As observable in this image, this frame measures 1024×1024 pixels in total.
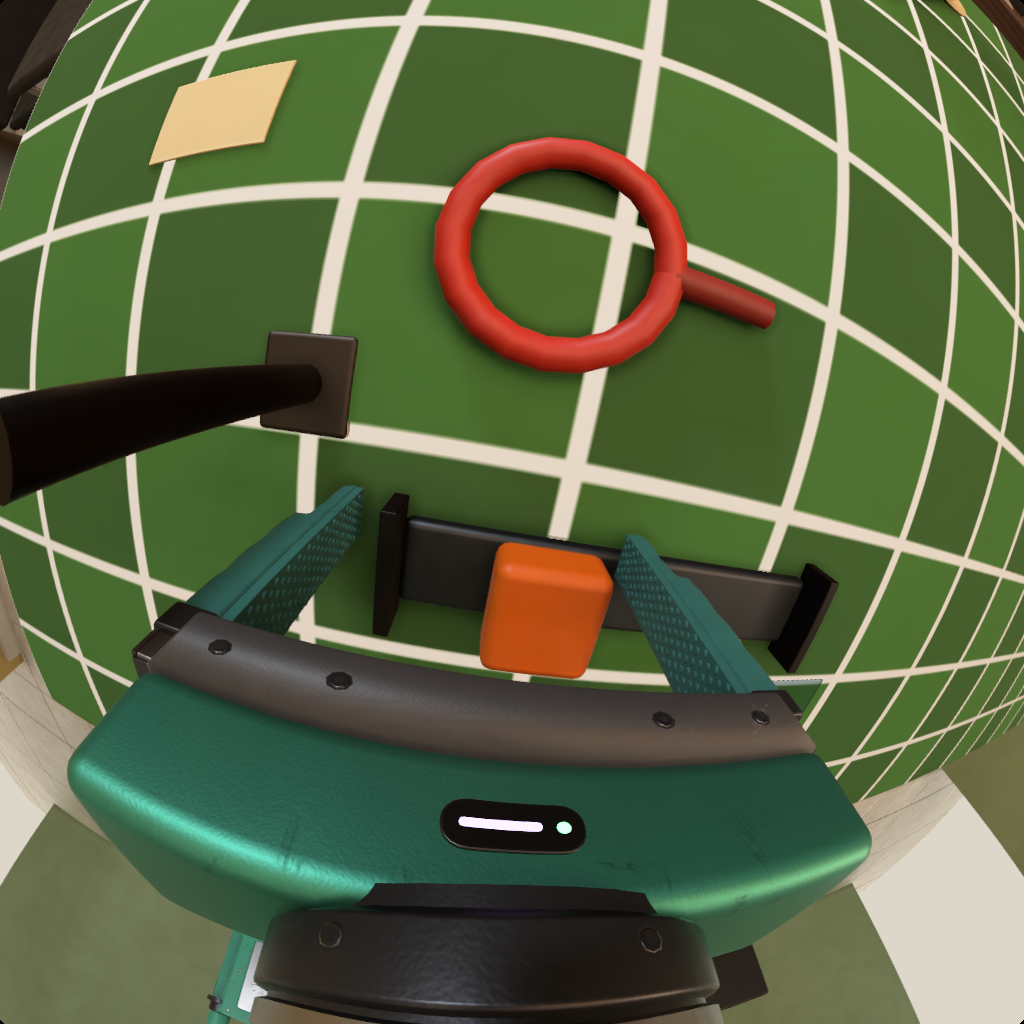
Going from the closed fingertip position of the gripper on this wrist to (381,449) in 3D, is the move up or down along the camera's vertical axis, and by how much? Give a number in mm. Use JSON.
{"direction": "up", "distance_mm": 41}

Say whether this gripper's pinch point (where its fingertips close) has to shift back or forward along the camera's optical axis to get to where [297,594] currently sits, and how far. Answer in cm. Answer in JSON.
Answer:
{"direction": "back", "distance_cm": 7.9}

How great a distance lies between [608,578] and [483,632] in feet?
0.195

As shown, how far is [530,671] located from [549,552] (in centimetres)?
5.4

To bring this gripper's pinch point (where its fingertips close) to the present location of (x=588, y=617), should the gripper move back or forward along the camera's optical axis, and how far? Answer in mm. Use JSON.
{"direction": "back", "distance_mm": 32}

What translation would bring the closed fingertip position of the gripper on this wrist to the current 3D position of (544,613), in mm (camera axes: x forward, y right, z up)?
(-33, 22, -31)

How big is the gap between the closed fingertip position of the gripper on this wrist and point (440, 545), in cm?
2.6

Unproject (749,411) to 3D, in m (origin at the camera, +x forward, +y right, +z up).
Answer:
(0.199, 0.124, 0.052)

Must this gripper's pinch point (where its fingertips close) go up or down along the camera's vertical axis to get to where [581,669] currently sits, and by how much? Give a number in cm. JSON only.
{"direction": "down", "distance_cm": 6.0}

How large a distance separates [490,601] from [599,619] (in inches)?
1.83

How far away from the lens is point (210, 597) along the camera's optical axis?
0.299 feet

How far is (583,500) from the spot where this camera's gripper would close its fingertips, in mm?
47

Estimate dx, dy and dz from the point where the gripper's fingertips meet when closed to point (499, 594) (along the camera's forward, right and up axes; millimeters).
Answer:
(-36, 4, -22)

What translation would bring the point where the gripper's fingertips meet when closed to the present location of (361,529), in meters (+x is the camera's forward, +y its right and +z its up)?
(0.005, -0.068, 0.002)

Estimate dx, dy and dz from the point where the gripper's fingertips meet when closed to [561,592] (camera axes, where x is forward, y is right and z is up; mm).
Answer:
(-36, 29, -22)

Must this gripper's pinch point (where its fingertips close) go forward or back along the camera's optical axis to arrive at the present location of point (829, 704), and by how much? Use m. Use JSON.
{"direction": "forward", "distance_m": 0.071}

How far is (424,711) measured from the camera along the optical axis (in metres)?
0.064

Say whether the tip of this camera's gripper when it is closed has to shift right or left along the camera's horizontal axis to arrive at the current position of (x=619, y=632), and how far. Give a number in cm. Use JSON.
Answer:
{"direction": "right", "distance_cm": 7.1}

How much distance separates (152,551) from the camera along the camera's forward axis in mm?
213

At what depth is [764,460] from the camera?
208 millimetres
